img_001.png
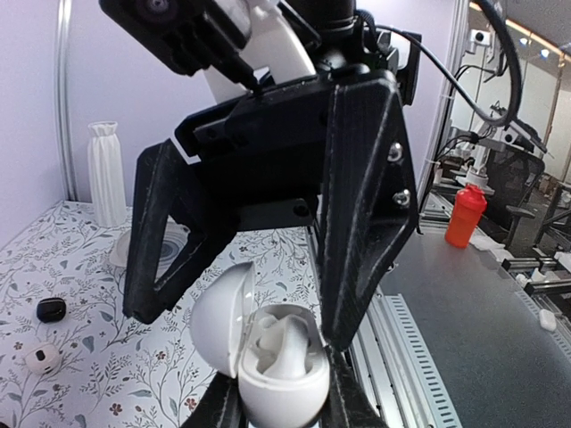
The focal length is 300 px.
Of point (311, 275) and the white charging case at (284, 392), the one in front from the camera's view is the white charging case at (284, 392).
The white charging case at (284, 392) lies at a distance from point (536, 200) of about 505 cm.
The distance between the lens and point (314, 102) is 11 cm.
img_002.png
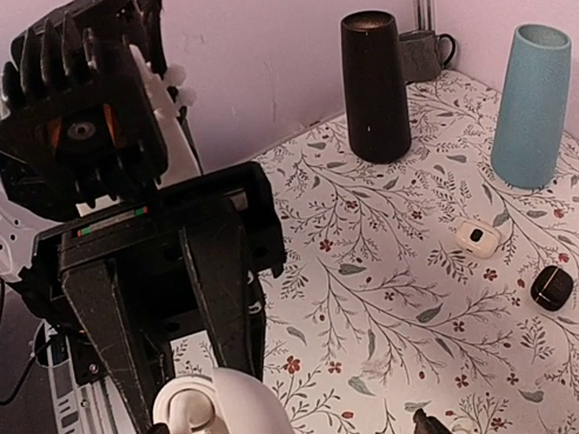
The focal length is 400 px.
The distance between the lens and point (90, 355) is 45 cm.
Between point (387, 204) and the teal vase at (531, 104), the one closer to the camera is the teal vase at (531, 104).
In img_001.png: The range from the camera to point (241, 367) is 7 cm.
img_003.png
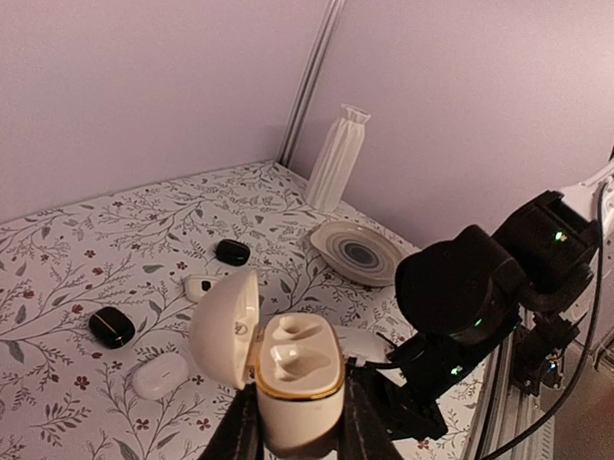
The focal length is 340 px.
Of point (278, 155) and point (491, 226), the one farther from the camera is point (278, 155).
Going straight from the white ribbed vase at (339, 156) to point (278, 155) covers 30 cm.
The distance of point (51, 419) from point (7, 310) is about 16 cm.
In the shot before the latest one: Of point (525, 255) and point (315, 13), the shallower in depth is point (525, 255).
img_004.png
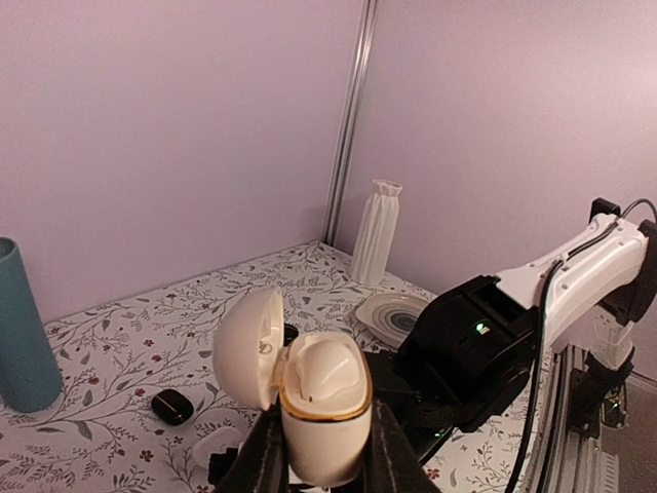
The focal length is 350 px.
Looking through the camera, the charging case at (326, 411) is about 7 cm away.
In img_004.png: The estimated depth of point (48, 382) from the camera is 33 cm.
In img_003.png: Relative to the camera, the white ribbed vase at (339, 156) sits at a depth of 71 cm.
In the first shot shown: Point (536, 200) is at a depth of 342 cm.
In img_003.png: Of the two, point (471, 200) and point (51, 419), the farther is point (471, 200).
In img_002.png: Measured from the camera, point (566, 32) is 46 cm away.
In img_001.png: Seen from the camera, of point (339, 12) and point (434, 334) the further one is point (434, 334).
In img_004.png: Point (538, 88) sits 62 cm from the camera.
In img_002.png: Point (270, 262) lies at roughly 17 cm from the camera.
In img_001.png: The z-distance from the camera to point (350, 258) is 7 cm.
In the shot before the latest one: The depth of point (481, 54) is 62 cm.
